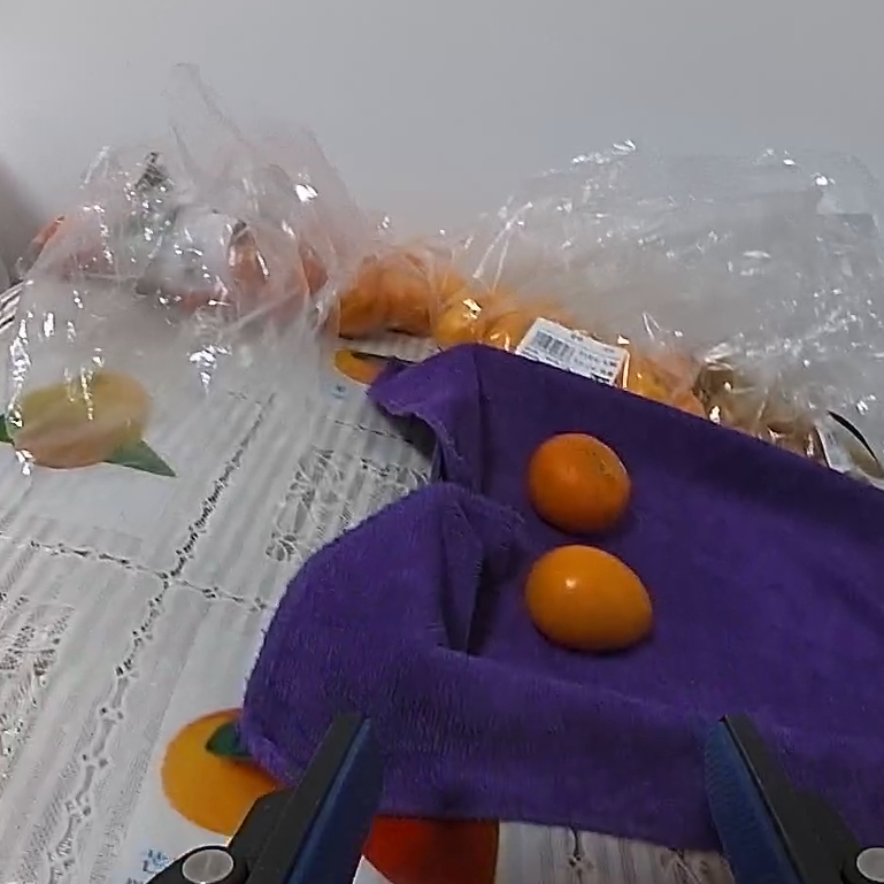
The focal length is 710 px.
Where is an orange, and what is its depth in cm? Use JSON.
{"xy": [577, 483], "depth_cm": 26.6}
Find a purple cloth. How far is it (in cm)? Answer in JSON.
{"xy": [775, 566], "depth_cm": 32.3}
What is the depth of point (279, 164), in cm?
29.6
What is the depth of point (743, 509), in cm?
35.5
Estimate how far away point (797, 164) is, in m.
0.34
